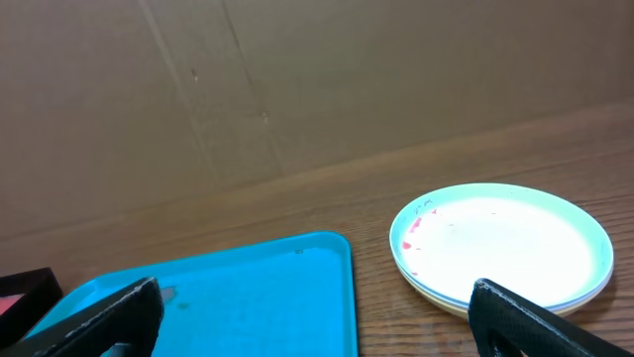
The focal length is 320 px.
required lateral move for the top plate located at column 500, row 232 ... right
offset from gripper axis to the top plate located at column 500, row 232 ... right by 198 mm, down by 124 mm
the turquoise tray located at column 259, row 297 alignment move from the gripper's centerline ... left by 63 mm, down by 203 mm
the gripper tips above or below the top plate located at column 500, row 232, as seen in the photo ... below
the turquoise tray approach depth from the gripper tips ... 200 mm
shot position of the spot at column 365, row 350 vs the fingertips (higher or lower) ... lower
